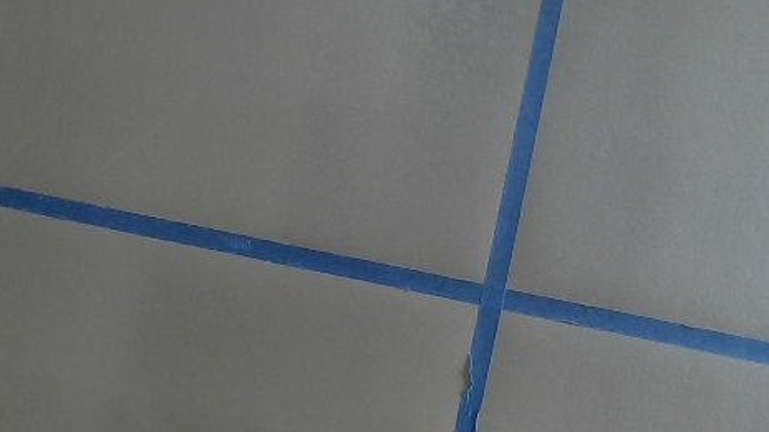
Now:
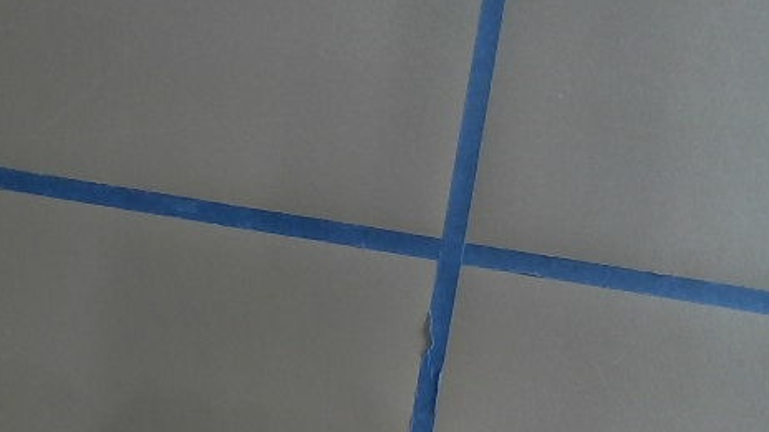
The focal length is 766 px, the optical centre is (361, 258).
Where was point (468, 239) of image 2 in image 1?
[508, 285]
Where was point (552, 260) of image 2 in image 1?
[589, 309]
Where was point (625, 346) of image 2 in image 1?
[656, 395]
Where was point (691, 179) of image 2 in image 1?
[724, 237]
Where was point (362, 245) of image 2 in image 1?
[407, 287]
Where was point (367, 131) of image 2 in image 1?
[415, 179]
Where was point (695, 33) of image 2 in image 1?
[731, 99]
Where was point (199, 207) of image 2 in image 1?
[253, 245]
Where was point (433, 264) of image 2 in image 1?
[474, 308]
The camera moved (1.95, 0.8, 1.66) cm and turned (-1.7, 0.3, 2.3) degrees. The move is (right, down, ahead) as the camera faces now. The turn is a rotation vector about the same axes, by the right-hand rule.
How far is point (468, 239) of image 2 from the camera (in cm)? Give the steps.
Same point in image 1: (508, 285)
Lens distortion: small
Corrected for the turn = (508, 285) rotated by (1.7, -0.3, -2.3) degrees = (504, 256)
Disparity in x = 504 − 468 = 36 px
Pixels from centre = 504 − 361 = 143 px
Depth = (focal length × move right − pixels from centre × move ahead) ÷ disparity = (766 × 1.95 − 143 × 1.66) ÷ 36 = (1493.7 − 237.38) ÷ 36 = 1256.32 ÷ 36 = 34.9 cm
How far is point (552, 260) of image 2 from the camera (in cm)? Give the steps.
Same point in image 1: (589, 309)
Lens distortion: small
Corrected for the turn = (589, 309) rotated by (1.7, -0.3, -2.3) degrees = (586, 277)
Disparity in x = 586 − 552 = 34 px
Pixels from centre = 586 − 361 = 225 px
Depth = (focal length × move right − pixels from centre × move ahead) ÷ disparity = (766 × 1.95 − 225 × 1.66) ÷ 34 = (1493.7 − 373.5) ÷ 34 = 1120.2 ÷ 34 = 32.9 cm
